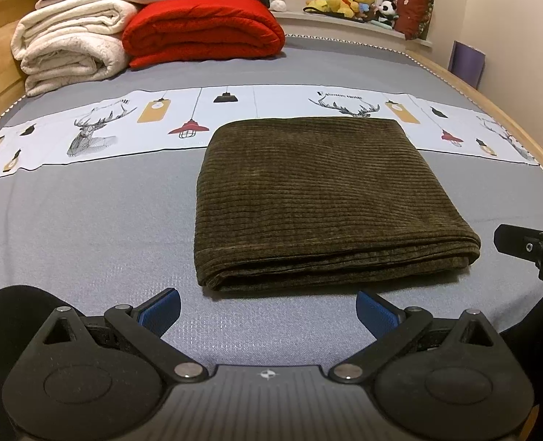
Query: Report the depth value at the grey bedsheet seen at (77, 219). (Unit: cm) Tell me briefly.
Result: From the lens, the grey bedsheet seen at (77, 219) is about 32.1 centimeters away.
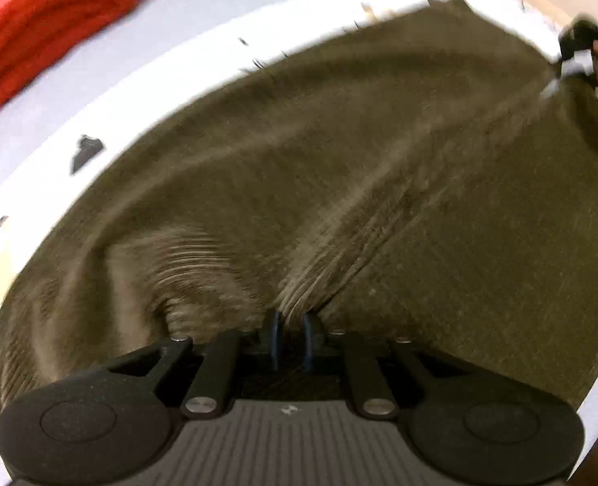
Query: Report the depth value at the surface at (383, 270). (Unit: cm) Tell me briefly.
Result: From the lens, the surface at (383, 270) is about 17.7 centimeters away.
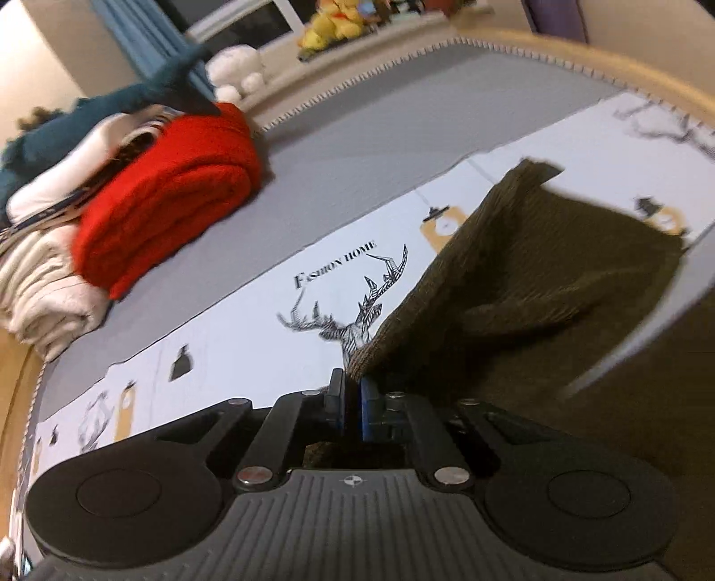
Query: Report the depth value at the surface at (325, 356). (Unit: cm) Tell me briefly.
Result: From the lens, the surface at (325, 356) is about 36.9 centimeters away.
